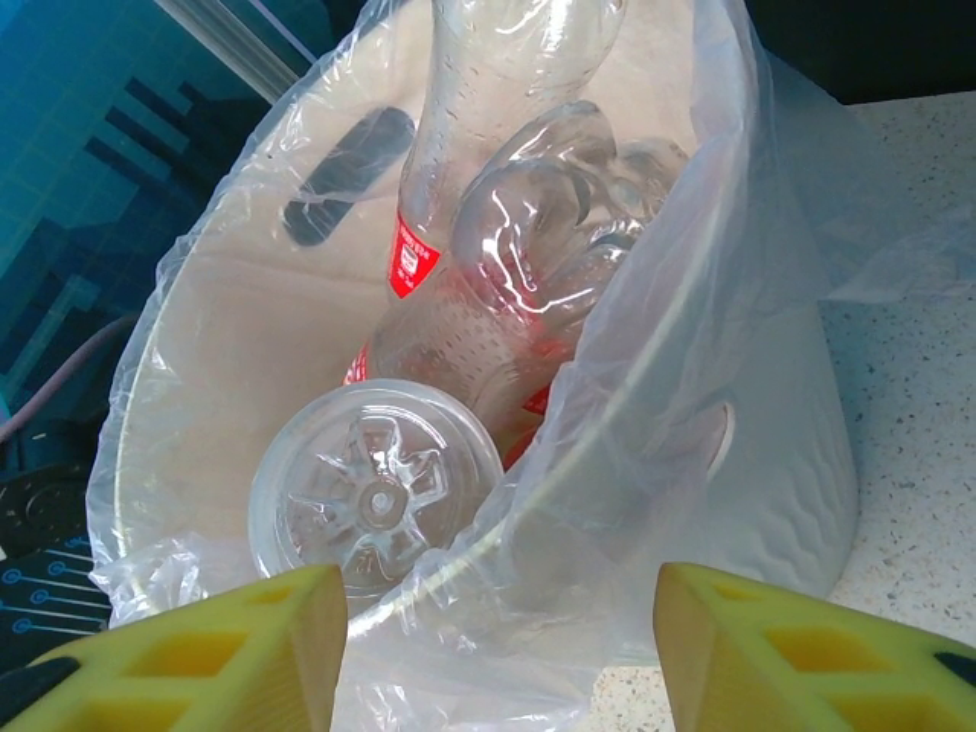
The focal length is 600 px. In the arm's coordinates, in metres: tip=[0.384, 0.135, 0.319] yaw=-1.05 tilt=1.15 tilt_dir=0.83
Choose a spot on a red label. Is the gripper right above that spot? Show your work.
Red label: at (415, 260)
Spot straight below the gripper: (831, 715)
Error right in the picture ≈ -0.081 m
Error up in the picture ≈ 0.165 m
Picture right, in the arm's axes = (cos(yaw), sin(yaw)) = (cos(-1.05), sin(-1.05)) = (0.498, -0.867)
Picture up, in the arm's axes = (-sin(yaw), cos(yaw)) = (0.867, 0.498)
Move = error right * picture right + error up * picture up = -0.081 * (0.498, -0.867) + 0.165 * (0.867, 0.498) = (0.103, 0.152) m
Target = tip + move = (0.384, 0.135) + (0.103, 0.152) = (0.487, 0.287) m
Length of the move = sqrt(0.103^2 + 0.152^2) = 0.184 m
Lined up (within 0.02 m)? 0.184 >= 0.02, so no
